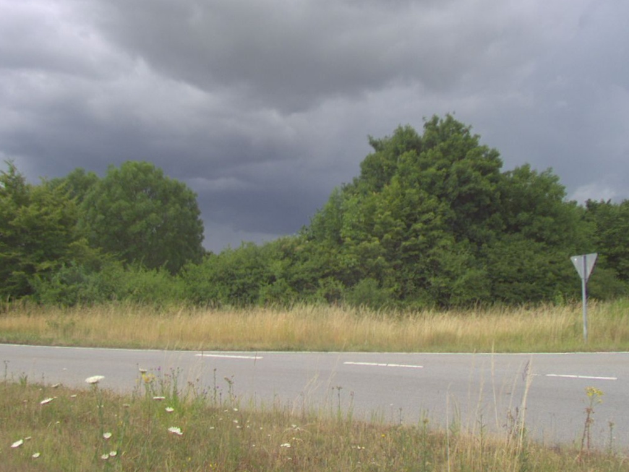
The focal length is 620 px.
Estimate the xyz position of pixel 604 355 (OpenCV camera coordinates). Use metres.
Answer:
(6.09, 2.45, 13.33)

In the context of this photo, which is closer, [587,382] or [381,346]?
[587,382]

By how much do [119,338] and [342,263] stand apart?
11904mm

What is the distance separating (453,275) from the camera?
26896mm

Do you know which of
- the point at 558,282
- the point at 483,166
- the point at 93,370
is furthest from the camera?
the point at 483,166

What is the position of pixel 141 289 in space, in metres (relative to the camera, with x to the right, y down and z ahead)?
(-7.26, 2.18, 25.52)

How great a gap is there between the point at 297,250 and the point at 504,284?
932 cm

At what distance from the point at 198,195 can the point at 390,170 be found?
10758mm

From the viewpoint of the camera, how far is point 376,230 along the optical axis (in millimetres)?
27781

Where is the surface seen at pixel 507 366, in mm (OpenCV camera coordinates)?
(3431, 2273, 11167)

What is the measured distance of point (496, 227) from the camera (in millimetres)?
30562

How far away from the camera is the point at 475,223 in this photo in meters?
30.9

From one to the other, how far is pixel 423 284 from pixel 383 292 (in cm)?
328

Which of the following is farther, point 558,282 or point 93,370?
point 558,282

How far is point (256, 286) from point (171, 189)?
29.8ft

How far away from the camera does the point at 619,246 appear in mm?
34837

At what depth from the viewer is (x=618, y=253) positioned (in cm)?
3469

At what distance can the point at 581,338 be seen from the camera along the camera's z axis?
51.0 feet

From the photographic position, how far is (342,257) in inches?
1081

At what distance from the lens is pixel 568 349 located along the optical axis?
1442cm

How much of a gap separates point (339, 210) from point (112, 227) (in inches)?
459

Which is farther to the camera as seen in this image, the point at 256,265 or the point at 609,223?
the point at 609,223

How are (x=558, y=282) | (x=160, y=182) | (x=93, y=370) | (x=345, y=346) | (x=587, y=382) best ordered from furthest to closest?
(x=160, y=182)
(x=558, y=282)
(x=345, y=346)
(x=93, y=370)
(x=587, y=382)
